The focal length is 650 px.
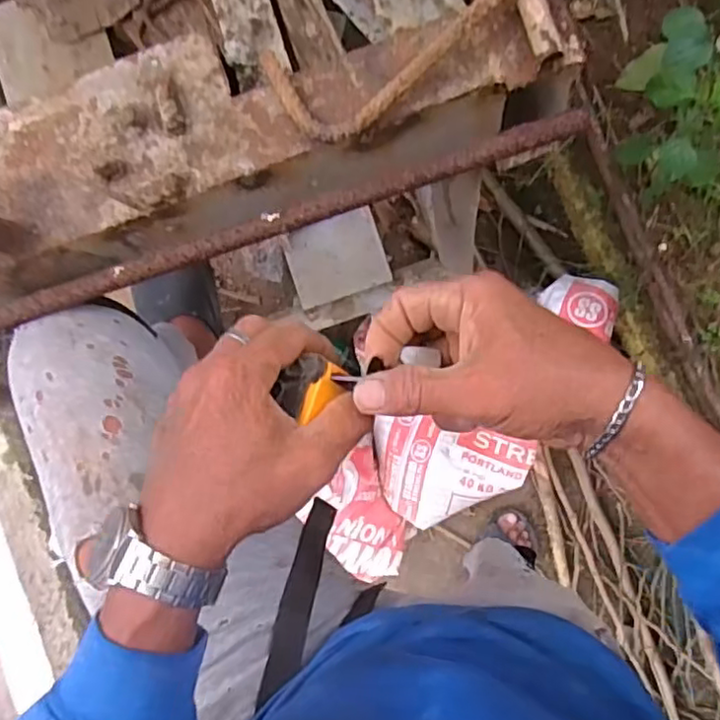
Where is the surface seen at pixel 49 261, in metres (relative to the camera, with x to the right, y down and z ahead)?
(-0.214, -0.067, 0.467)

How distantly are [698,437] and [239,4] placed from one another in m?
0.43

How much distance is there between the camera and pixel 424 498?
3.828 ft

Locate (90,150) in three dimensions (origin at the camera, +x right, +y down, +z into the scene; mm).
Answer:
(-176, -137, 447)

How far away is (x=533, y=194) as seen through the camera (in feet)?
4.28

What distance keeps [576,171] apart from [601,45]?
0.23 meters

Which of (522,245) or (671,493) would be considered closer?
(671,493)

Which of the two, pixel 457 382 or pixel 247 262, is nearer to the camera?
pixel 457 382

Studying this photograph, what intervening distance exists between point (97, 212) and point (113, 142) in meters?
0.05

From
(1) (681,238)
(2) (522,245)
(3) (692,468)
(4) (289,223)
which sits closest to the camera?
(3) (692,468)

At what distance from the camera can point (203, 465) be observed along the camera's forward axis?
30.9cm

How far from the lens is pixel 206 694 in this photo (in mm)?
425

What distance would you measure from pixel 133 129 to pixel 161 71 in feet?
0.14

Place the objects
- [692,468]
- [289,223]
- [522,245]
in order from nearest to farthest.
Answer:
[692,468] → [289,223] → [522,245]

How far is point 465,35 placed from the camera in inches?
15.60

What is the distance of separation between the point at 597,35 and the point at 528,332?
879mm

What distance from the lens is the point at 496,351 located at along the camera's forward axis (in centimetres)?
29.7

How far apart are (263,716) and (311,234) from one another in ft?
2.31

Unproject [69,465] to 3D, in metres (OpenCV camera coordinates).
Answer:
(-0.199, 0.073, 0.456)

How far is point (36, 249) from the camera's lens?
0.45 meters

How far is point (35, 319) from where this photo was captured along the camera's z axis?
47.6 cm

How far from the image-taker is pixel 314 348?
0.36 metres

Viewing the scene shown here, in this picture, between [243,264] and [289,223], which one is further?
[243,264]
